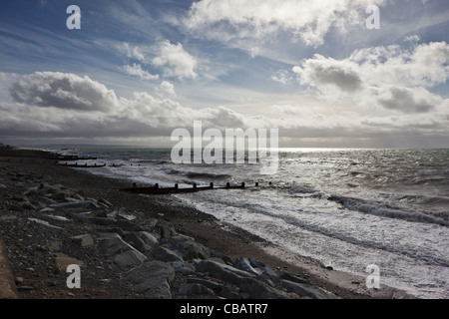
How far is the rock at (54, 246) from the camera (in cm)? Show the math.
Edge pixels: (47, 244), (62, 244)
True size: about 34.6 cm
Apparent size = 62 - 47 = 15 px
Focal length: about 270 px
Depth = focal length * true size / apparent size = 270 * 34.6 / 15 = 622.8 cm
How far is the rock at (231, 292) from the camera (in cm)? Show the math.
Edge pixels: (219, 292), (240, 296)
True size: about 38.9 cm
Apparent size = sqrt((240 - 219)^2 + (296 - 292)^2) = 21 px
Depth = focal length * true size / apparent size = 270 * 38.9 / 21 = 500.1 cm
